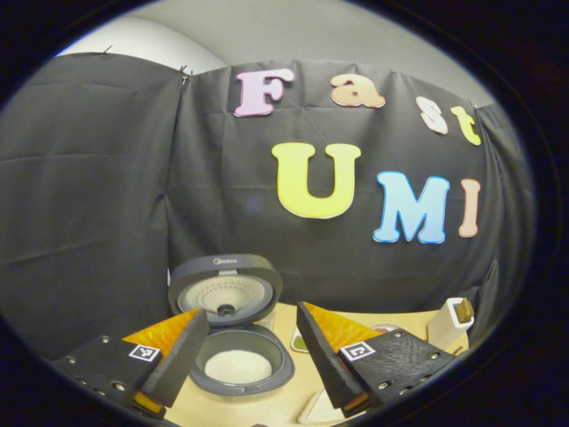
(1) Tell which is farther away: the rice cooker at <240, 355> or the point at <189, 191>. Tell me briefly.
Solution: The point at <189, 191>.
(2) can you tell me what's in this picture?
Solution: a fisheye view of two gripper fingers over a table with an open rice cooker, in front of a black curtain with colorful letters on it.
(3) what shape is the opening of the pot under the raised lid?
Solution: round
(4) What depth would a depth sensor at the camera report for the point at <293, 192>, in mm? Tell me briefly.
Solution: Depth: 771 mm.
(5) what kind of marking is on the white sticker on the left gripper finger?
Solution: a black and white square tag pattern
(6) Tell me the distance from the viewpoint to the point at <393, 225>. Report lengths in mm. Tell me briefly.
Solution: 701 mm.
